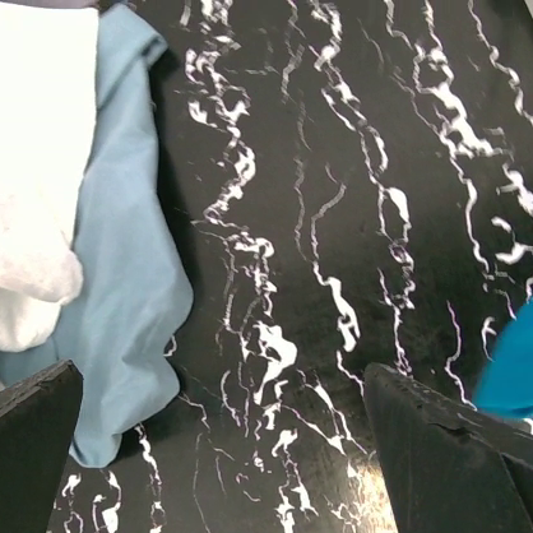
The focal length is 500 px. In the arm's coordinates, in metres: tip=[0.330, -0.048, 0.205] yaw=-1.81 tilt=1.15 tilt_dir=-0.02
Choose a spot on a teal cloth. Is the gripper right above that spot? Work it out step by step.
Teal cloth: pixel (115, 330)
Going straight down, the gripper lands at: (357, 404)
Error right in the picture ≈ -0.181 m
Error up in the picture ≈ 0.059 m
Picture right, in the arm's axes = (cos(yaw), sin(yaw)) = (cos(-1.81), sin(-1.81)) = (-0.237, -0.972)
Picture up, in the arm's axes = (-sin(yaw), cos(yaw)) = (0.972, -0.237)
Move = error right · picture right + error up · picture up = -0.181 · (-0.237, -0.972) + 0.059 · (0.972, -0.237) = (0.100, 0.162) m
New position = tip + move = (0.330, -0.048) + (0.100, 0.162) = (0.430, 0.114) m
Distance to move = √(0.100² + 0.162²) = 0.190 m
Lined up (within 0.02 m)? 0.190 ≥ 0.02, so no
